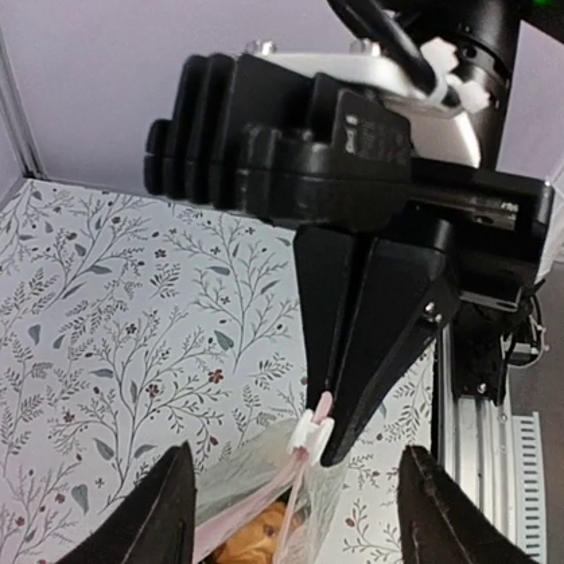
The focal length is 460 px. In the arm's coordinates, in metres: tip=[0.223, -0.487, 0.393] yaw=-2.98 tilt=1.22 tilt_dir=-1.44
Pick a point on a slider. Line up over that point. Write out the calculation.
Slider: at (312, 431)
Where the gripper would land: (284, 509)
Gap right in the image ≈ 0.007 m
Gap up in the image ≈ 0.019 m
Image right, in the arm's axes = (cos(yaw), sin(yaw)) = (cos(-2.98), sin(-2.98)) = (-0.987, -0.161)
Image up, in the arm's axes = (-sin(yaw), cos(yaw)) = (0.161, -0.987)
Move = gap right × image right + gap up × image up = 0.007 × (-0.987, -0.161) + 0.019 × (0.161, -0.987) = (-0.004, -0.020) m
New position = tip + move = (0.223, -0.487) + (-0.004, -0.020) = (0.219, -0.507) m
Length of the move = √((-0.004)² + (-0.020)²) = 0.02040 m
Already lined up (within 0.02 m)? 0.02040 ≥ 0.02, so no
